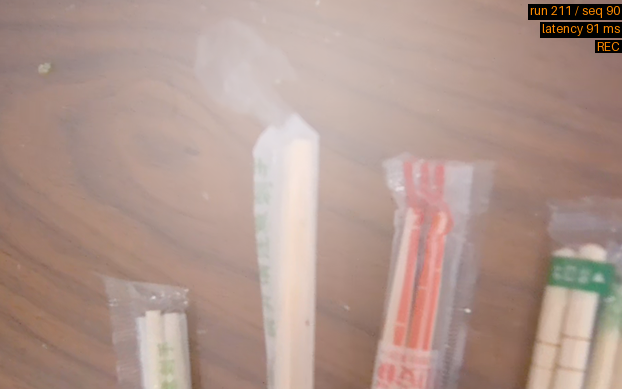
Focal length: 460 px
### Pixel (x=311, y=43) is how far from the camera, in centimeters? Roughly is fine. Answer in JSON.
{"value_cm": 12}

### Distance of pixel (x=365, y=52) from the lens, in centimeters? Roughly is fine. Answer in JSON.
{"value_cm": 12}

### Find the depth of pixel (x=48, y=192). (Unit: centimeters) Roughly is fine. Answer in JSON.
{"value_cm": 13}

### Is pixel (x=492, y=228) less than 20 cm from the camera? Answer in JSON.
{"value": true}

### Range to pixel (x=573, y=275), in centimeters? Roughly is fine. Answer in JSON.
{"value_cm": 10}

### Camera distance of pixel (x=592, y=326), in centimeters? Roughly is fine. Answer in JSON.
{"value_cm": 10}

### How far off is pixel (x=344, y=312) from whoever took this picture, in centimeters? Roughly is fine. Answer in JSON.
{"value_cm": 11}

